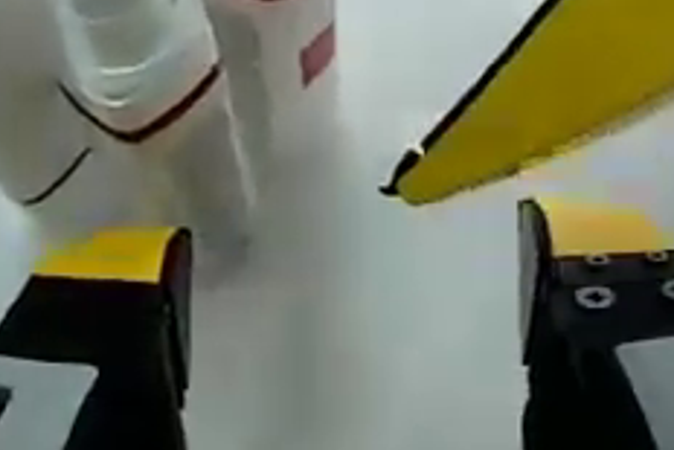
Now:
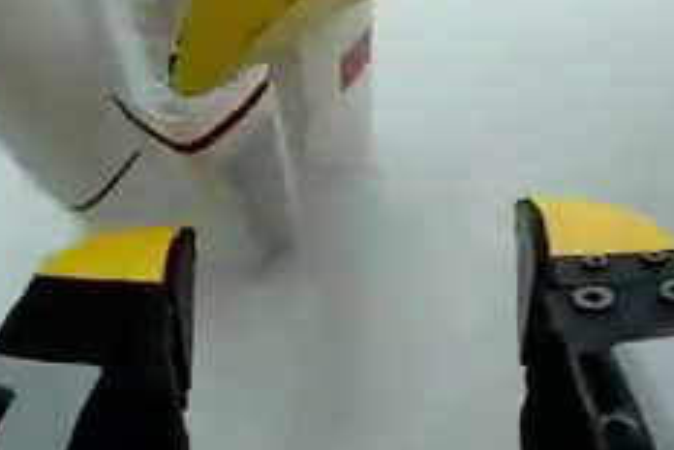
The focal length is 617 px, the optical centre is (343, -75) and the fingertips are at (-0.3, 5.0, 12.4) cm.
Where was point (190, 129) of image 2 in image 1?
[132, 116]
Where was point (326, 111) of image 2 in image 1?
[288, 104]
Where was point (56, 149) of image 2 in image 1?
[5, 140]
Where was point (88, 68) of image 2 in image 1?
[34, 51]
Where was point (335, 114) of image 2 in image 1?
[298, 108]
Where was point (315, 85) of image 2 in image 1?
[274, 78]
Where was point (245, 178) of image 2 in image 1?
[196, 171]
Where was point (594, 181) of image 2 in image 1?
[573, 182]
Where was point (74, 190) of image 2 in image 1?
[24, 183]
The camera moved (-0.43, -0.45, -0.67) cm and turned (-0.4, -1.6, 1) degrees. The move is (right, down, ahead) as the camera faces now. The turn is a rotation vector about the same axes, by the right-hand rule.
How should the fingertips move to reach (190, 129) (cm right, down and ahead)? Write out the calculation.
Same point in image 1: (132, 116)
Lens distortion: too large to triangulate
Depth by eye ≈ 11.8 cm
Right of the camera ≈ -3.1 cm
Down from the camera ≈ 4.2 cm
From the fingertips = (right, down, depth) − fingertips = (-3.1, 4.2, 11.8) − (-0.3, 5.0, 12.4) = (-2.8, -0.8, -0.6) cm
Between the fingers? maybe
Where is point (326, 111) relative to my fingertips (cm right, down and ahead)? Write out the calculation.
Same point in image 1: (288, 104)
Lens distortion: too large to triangulate
Depth by eye ≈ 17.2 cm
Right of the camera ≈ -0.5 cm
Down from the camera ≈ 5.4 cm
From the fingertips = (right, down, depth) − fingertips = (-0.5, 5.4, 17.2) − (-0.3, 5.0, 12.4) = (-0.2, 0.4, 4.8) cm
Between the fingers? no
